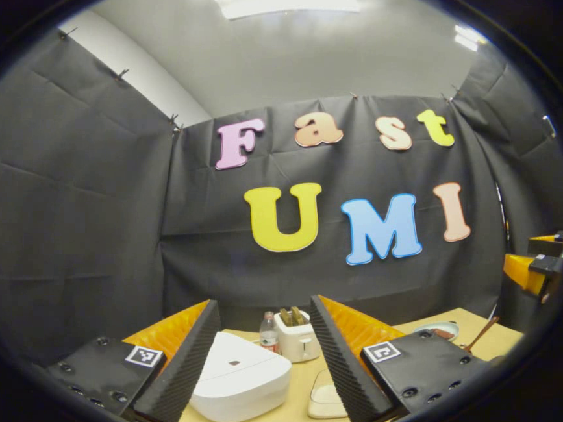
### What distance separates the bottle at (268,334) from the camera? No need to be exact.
24 inches.

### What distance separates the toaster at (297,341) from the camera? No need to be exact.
22 inches.

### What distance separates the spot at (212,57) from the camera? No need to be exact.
65 inches.

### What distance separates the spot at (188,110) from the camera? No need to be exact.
89 inches.

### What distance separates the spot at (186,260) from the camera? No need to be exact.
38 inches.

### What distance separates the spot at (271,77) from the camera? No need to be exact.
80 inches.

